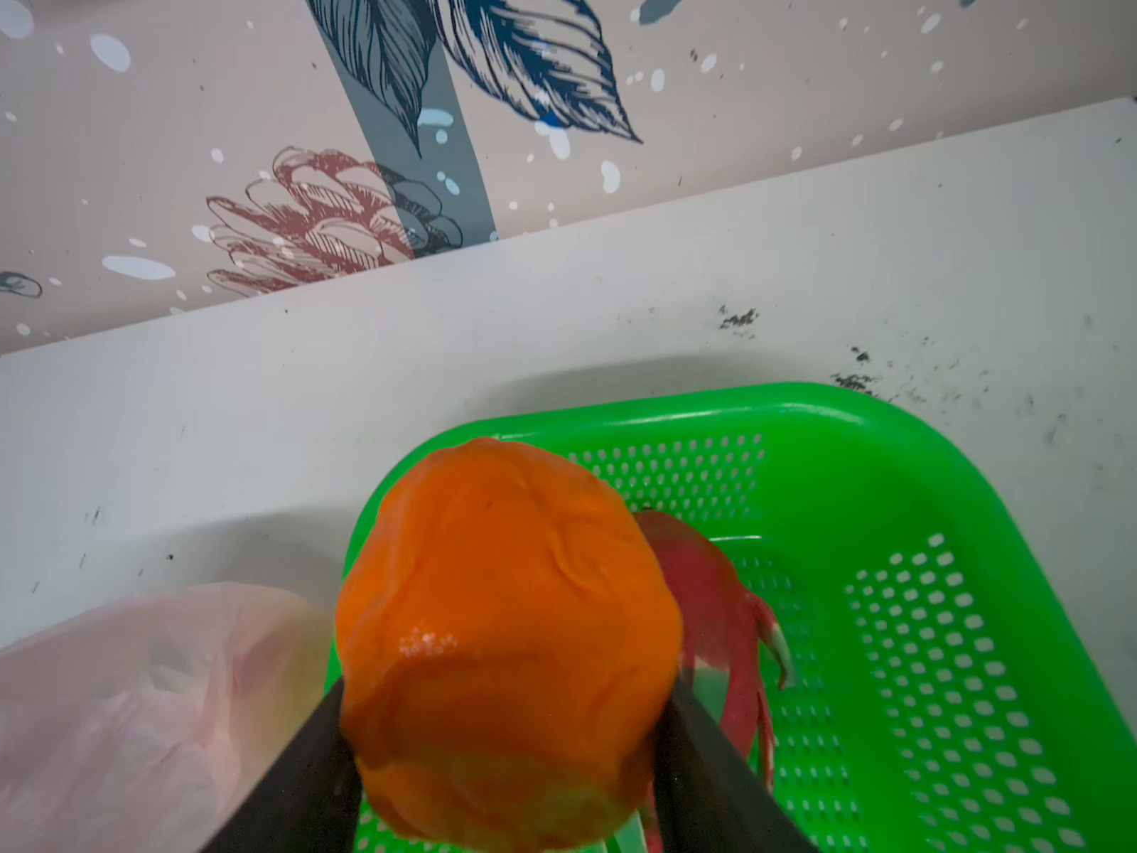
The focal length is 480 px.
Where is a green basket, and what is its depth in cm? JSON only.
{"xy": [954, 738], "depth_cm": 18.4}
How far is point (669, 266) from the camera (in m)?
0.40
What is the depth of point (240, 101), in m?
0.38
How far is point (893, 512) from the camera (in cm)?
20.8
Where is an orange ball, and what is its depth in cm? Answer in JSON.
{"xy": [509, 620], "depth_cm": 7.4}
